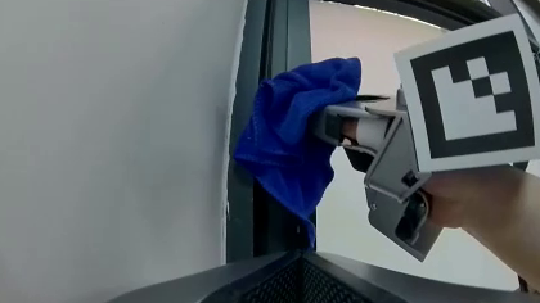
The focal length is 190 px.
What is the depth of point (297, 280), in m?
0.10
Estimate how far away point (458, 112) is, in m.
0.07
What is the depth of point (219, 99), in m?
0.18
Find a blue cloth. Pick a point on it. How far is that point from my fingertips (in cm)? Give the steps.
Where the fingertips would meet: pixel (309, 248), depth ≈ 11.0 cm
Blue cloth: pixel (278, 150), depth ≈ 16.0 cm
Ahead = object depth − fingertip depth = 16.0 − 11.0 = 5.0 cm
Right of the fingertips ≈ -2.2 cm
Down from the fingertips ≈ -6.0 cm
Straight-line distance = √(ahead² + right² + down²) = √(5.0² + (-2.2)² + (-6.0)²) = 8.1 cm
